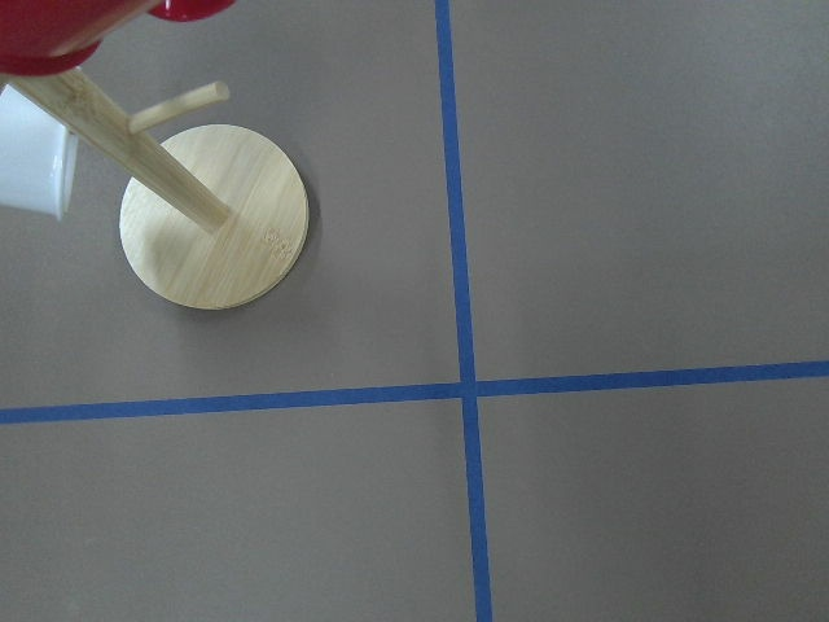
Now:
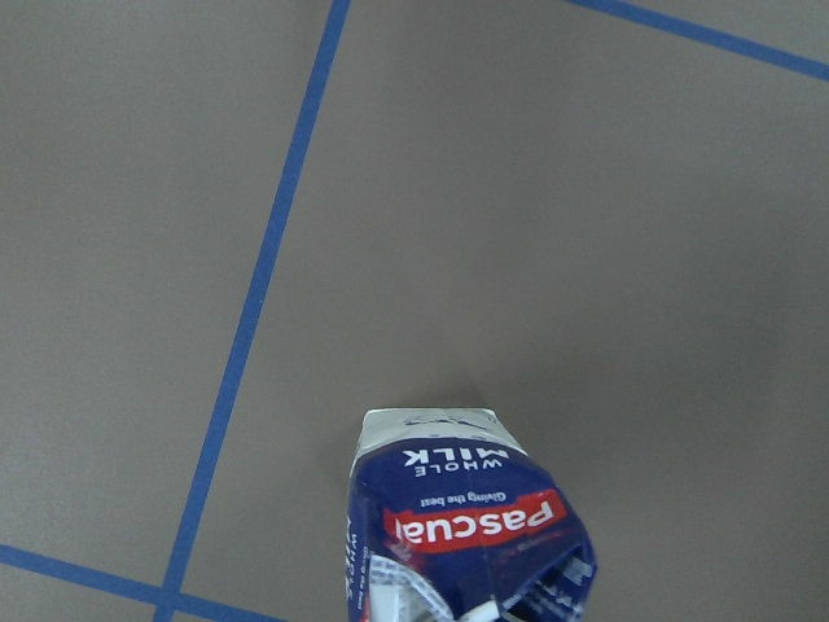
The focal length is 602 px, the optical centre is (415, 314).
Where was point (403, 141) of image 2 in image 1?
[571, 567]
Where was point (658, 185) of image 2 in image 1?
[809, 528]
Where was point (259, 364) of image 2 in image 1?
out of view
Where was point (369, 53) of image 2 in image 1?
[514, 498]
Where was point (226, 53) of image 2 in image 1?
[393, 541]
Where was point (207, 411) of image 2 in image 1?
out of view
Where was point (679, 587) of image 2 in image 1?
out of view
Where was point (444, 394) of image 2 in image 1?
out of view
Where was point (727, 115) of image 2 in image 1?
out of view
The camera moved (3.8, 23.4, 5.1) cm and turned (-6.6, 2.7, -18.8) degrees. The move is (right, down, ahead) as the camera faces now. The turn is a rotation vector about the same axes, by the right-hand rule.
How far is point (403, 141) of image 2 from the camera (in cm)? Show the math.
Match in image 1: (571, 567)
Lens distortion: small
Corrected for the turn = (571, 567) rotated by (6.6, -2.7, 18.8) degrees = (462, 518)
Parallax in y = 518 - 141 = 377 px
Pixels from centre = 518 - 314 = 204 px
Depth = (focal length × move down - pixels from centre × move ahead) / parallax = (602 × 23.4 - 204 × 5.1) / 377 = (14086.8 - 1040.4) / 377 = 13046.4 / 377 = 34.6 cm
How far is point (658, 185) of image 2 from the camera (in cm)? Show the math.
Match in image 1: (809, 528)
Lens distortion: small
Corrected for the turn = (809, 528) rotated by (6.6, -2.7, 18.8) degrees = (682, 551)
Parallax in y = 551 - 185 = 366 px
Pixels from centre = 551 - 314 = 237 px
Depth = (focal length × move down - pixels from centre × move ahead) / parallax = (602 × 23.4 - 237 × 5.1) / 366 = (14086.8 - 1208.7) / 366 = 12878.1 / 366 = 35.2 cm
